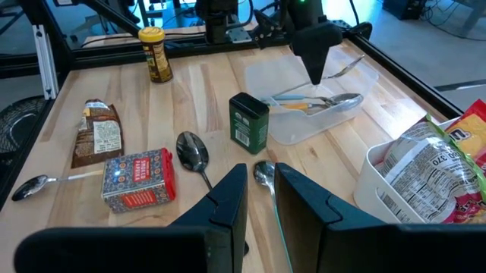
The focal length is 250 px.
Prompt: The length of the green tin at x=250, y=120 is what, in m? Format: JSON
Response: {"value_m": 0.088}

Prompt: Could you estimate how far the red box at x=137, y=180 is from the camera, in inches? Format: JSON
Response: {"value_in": 12.1}

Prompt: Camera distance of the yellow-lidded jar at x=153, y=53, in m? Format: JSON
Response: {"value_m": 0.487}

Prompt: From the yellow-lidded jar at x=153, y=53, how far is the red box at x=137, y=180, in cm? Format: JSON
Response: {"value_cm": 28.6}

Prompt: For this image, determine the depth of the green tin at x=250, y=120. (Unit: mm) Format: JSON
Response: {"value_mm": 343}

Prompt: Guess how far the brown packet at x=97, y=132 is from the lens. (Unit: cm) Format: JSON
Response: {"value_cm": 40.5}

